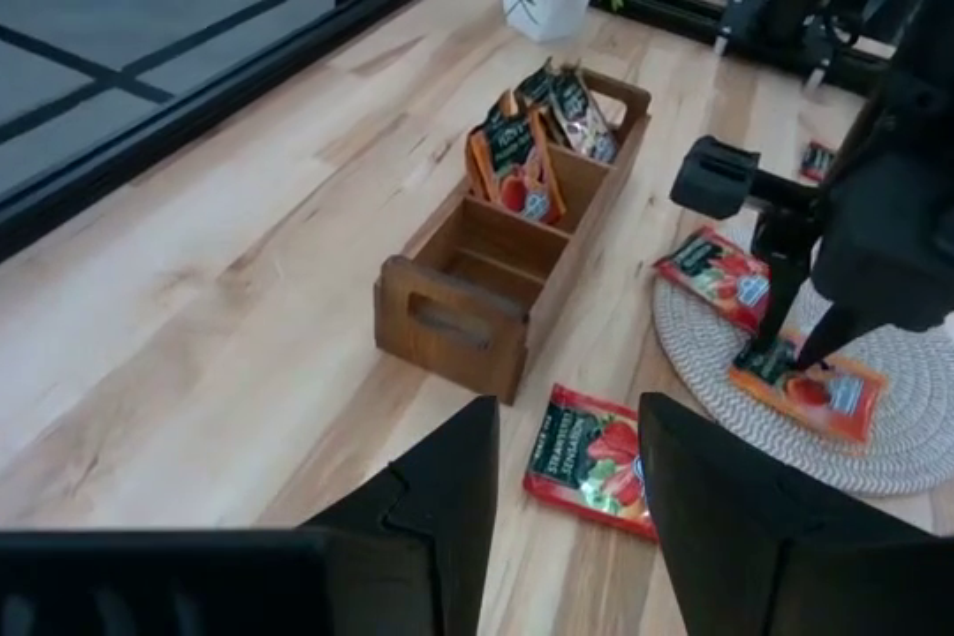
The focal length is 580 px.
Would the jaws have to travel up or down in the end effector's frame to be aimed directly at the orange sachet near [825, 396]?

Down.

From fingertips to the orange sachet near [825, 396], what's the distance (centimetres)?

25 centimetres.

